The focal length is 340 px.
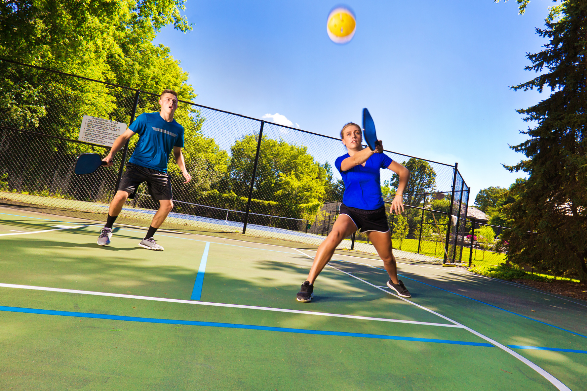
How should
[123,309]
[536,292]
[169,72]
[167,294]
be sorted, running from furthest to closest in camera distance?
[169,72] > [536,292] > [167,294] > [123,309]

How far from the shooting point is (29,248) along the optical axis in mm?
4271

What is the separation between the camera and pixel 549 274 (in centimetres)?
1079

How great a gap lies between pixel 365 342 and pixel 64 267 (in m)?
3.12

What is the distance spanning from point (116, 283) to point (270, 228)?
53.6ft

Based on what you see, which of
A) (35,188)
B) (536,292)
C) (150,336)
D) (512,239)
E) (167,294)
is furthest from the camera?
(35,188)

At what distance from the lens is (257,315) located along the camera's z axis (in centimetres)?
289

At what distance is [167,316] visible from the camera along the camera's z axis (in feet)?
8.50

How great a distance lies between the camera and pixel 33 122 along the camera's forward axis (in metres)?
16.5

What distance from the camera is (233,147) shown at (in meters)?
14.9

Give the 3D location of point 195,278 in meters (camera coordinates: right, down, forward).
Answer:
(-1.14, 0.99, 4.02)

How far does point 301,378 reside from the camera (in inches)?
72.2

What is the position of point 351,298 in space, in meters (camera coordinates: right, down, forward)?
(0.73, 1.29, 4.08)

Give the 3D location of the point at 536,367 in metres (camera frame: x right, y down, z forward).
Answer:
(1.84, 1.31, 2.36)

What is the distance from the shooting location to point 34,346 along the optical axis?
1.84 metres

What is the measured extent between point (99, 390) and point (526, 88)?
14.9 m

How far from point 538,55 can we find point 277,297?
44.8ft

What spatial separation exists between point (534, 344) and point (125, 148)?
10.4 metres

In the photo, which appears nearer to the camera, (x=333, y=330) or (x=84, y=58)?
(x=333, y=330)

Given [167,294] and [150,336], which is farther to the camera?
[167,294]

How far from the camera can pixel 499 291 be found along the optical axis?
6909 mm

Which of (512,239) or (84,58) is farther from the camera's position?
(84,58)

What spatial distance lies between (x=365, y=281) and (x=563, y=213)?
851 cm
